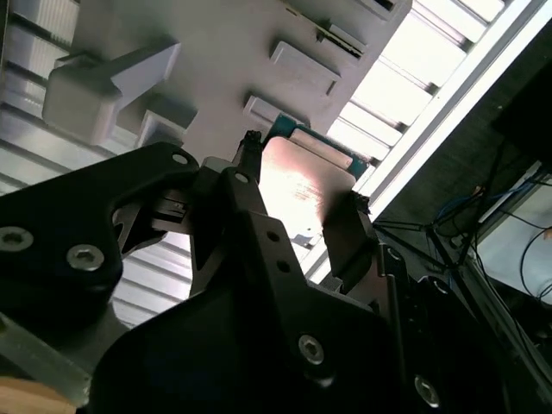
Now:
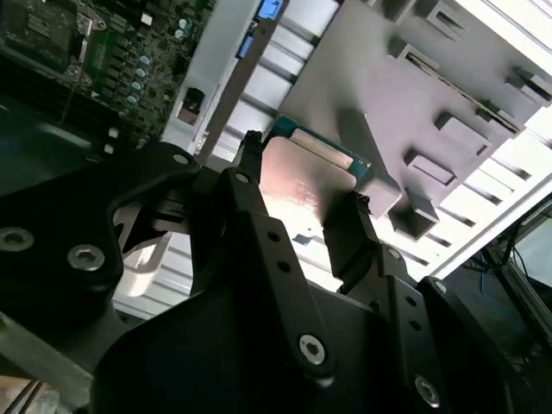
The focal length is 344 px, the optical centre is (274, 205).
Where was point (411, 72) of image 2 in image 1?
out of view
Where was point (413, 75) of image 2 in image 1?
out of view
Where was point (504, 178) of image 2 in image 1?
[377, 131]
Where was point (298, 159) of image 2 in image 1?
moved
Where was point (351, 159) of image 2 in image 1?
moved
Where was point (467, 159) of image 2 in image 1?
[322, 104]
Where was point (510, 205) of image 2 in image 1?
[392, 167]
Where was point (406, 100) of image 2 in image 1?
[226, 21]
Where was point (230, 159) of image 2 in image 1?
[38, 111]
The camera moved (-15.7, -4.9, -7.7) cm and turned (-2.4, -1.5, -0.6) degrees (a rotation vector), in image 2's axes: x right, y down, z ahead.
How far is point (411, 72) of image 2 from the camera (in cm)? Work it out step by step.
Match in image 1: out of view, so can't triangulate
Depth ≈ 31.7 cm
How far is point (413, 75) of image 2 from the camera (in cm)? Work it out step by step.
Match in image 1: out of view, so can't triangulate
Depth ≈ 31.9 cm
